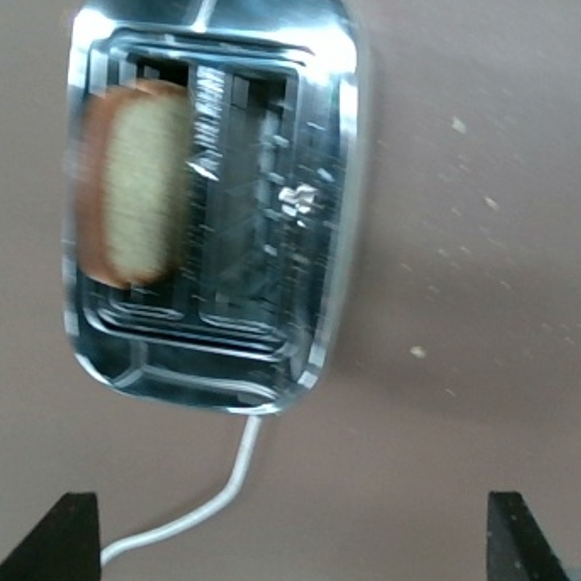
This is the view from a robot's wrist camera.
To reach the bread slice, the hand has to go left.
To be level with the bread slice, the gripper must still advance 173 millimetres.
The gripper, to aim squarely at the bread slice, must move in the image up.
